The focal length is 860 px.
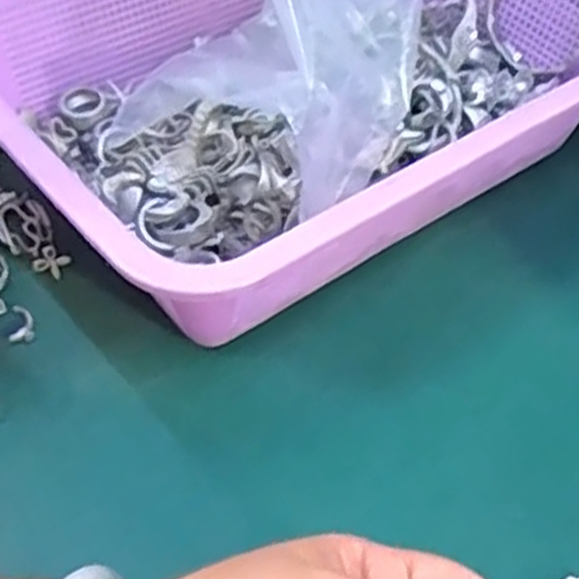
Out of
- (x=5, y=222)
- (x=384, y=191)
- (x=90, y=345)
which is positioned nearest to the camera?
(x=384, y=191)

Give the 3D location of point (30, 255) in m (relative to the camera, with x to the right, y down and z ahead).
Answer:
(-0.120, -0.016, 0.407)

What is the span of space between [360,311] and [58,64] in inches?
7.88

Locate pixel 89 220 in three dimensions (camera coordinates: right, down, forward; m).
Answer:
(-0.073, -0.025, 0.317)

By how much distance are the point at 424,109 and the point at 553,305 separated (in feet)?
0.384

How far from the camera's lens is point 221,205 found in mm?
404

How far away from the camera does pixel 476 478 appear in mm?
349

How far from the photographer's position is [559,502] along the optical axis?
13.45 inches

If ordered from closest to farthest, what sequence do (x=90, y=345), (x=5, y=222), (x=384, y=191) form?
(x=384, y=191) < (x=90, y=345) < (x=5, y=222)

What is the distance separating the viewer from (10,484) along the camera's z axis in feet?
1.105

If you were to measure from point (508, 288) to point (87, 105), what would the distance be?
0.751ft

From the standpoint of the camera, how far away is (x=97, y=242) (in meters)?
0.311

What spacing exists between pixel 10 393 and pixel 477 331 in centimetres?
20.5

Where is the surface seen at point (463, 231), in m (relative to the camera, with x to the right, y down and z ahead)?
(0.087, -0.029, 0.431)

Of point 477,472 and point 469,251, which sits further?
point 469,251

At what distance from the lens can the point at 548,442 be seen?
359 mm

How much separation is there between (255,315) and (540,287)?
146 mm

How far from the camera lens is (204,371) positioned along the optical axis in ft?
1.222

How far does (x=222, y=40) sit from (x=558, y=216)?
20.5 centimetres

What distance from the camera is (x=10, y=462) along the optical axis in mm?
342

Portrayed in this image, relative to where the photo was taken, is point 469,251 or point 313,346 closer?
point 313,346

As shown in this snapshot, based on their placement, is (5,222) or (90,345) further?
(5,222)

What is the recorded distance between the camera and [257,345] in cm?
38.3
